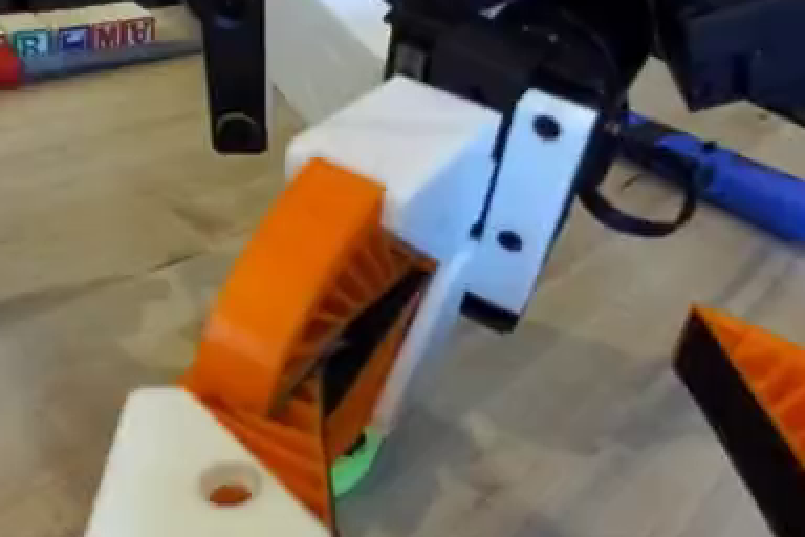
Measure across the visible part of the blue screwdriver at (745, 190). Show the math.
Real size ≈ 4.4 cm
Edge pixels: (735, 215), (758, 163)
Size in pixels = √((758 − 735)² + (215 − 163)²) = 57 px
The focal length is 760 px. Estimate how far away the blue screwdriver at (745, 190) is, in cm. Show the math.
Depth = focal length × real size / size in pixels = 760 × 4.4 / 57 = 58.7 cm
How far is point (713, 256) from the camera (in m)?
0.574
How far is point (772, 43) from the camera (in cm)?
26.0
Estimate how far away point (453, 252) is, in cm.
21.9
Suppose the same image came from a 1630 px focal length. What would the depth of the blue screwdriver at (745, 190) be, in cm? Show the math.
Depth = focal length × real size / size in pixels = 1630 × 4.4 / 57 = 125.8 cm
